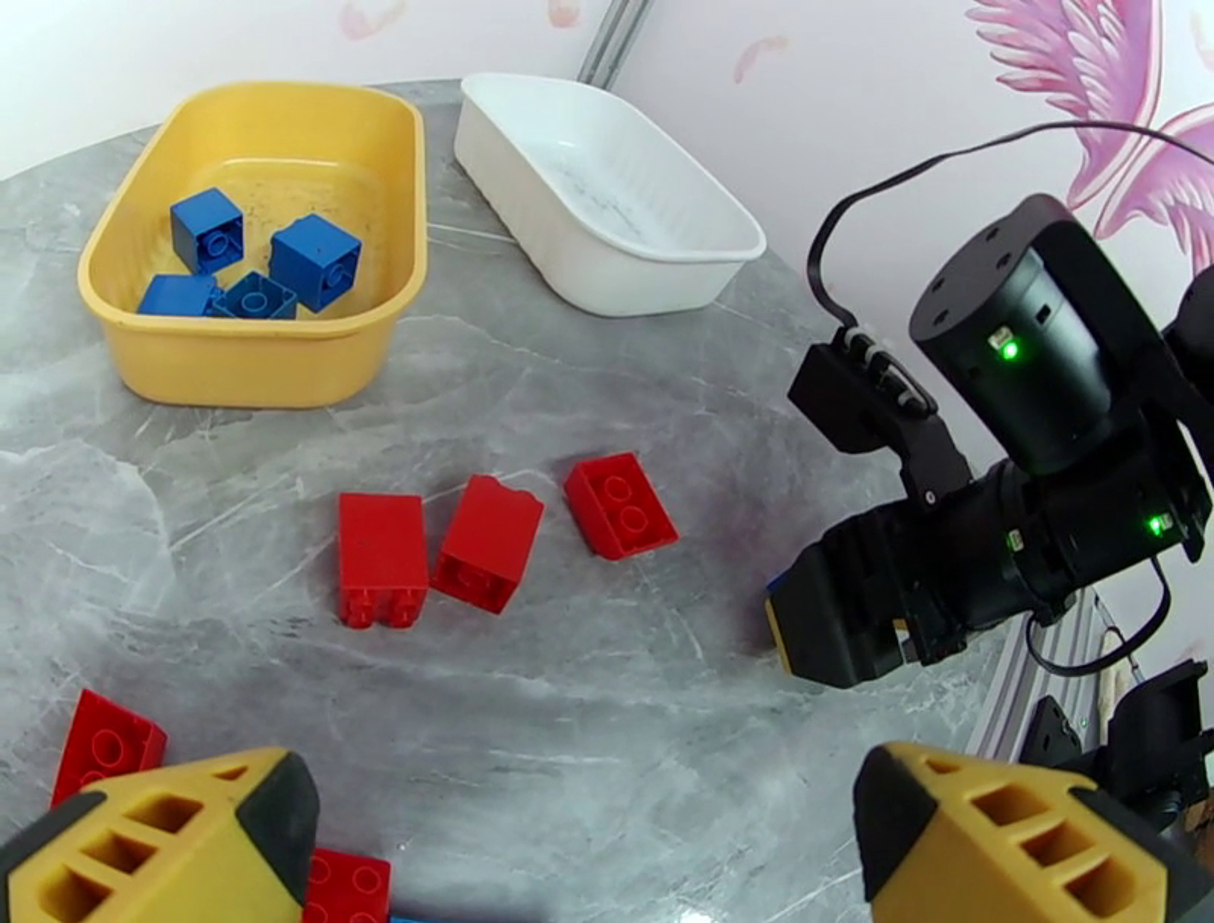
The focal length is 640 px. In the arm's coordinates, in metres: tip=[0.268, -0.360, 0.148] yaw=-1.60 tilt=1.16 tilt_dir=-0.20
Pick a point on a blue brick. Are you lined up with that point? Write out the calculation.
Blue brick: at (313, 254)
Going straight down, the gripper lands at: (447, 839)
Error right in the picture ~ -0.108 m
Error up in the picture ~ 0.240 m
Picture right, in the arm's axes = (cos(yaw), sin(yaw)) = (cos(-1.60), sin(-1.60)) = (-0.029, -1.000)
Picture up, in the arm's axes = (-sin(yaw), cos(yaw)) = (1.000, -0.029)
Move = error right * picture right + error up * picture up = -0.108 * (-0.029, -1.000) + 0.240 * (1.000, -0.029) = (0.243, 0.101) m
Target = tip + move = (0.268, -0.360) + (0.243, 0.101) = (0.511, -0.259) m
Distance to move = sqrt(0.243**2 + 0.101**2) = 0.263 m
Lined up (within 0.02 m)? 0.263 >= 0.02, so no
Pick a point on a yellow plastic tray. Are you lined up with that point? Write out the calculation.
Yellow plastic tray: at (289, 149)
Going straight down, the gripper lands at: (447, 839)
Error right in the picture ~ -0.175 m
Error up in the picture ~ 0.375 m
Picture right, in the arm's axes = (cos(yaw), sin(yaw)) = (cos(-1.60), sin(-1.60)) = (-0.029, -1.000)
Picture up, in the arm's axes = (-sin(yaw), cos(yaw)) = (1.000, -0.029)
Move = error right * picture right + error up * picture up = -0.175 * (-0.029, -1.000) + 0.375 * (1.000, -0.029) = (0.380, 0.164) m
Target = tip + move = (0.268, -0.360) + (0.380, 0.164) = (0.648, -0.196) m
Distance to move = sqrt(0.380**2 + 0.164**2) = 0.414 m
Lined up (within 0.02 m)? 0.414 >= 0.02, so no
